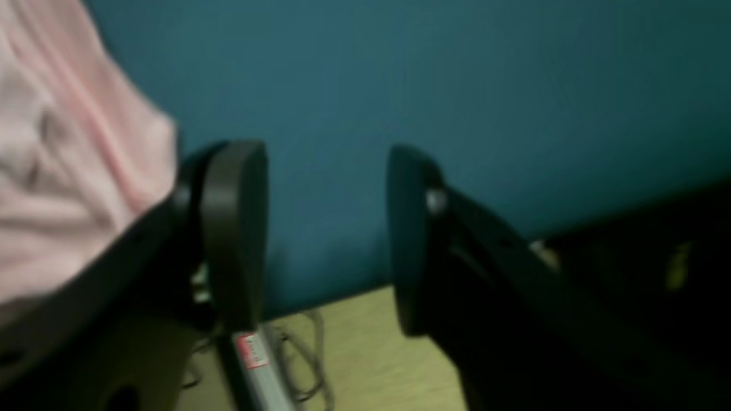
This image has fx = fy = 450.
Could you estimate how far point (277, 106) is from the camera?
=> 0.157 m
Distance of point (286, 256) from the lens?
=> 0.167 m
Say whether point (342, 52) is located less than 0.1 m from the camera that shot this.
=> no
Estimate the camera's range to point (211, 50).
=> 0.156 m
